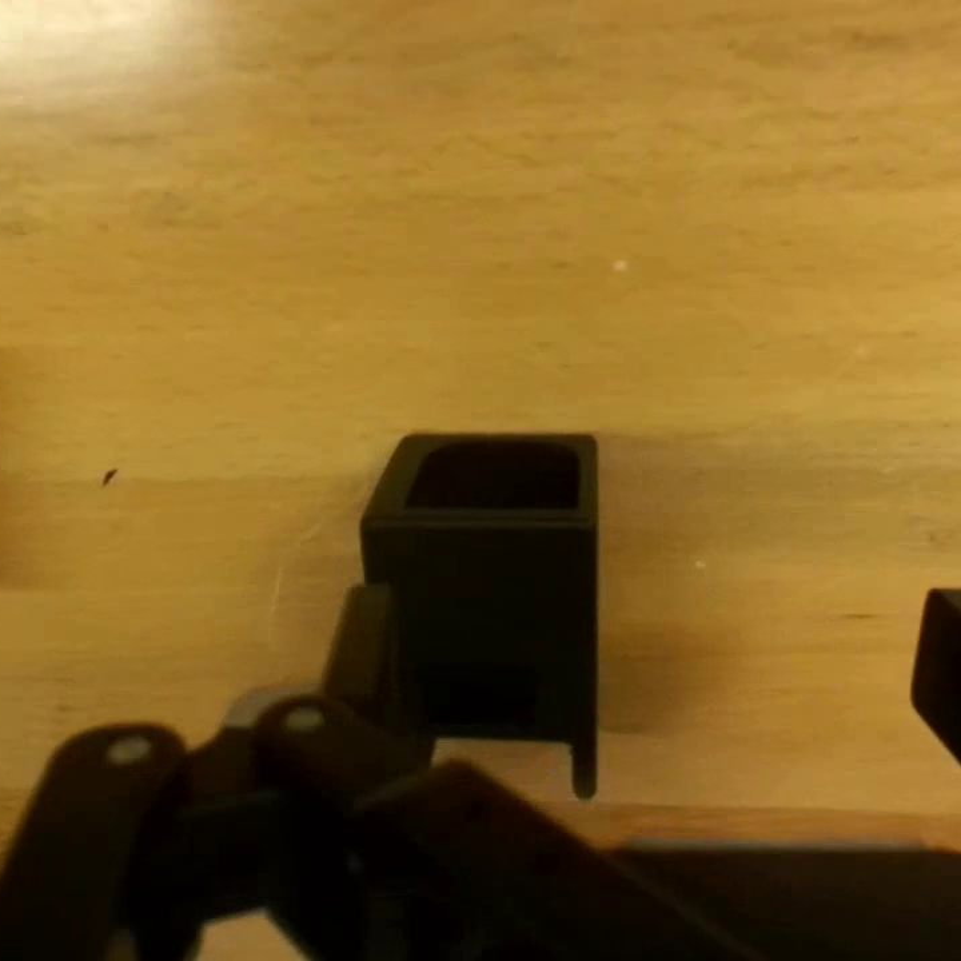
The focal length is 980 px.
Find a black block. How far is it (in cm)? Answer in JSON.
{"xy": [479, 511], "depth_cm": 18.3}
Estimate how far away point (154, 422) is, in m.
0.225
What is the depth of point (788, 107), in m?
0.184
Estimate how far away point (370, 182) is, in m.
0.198
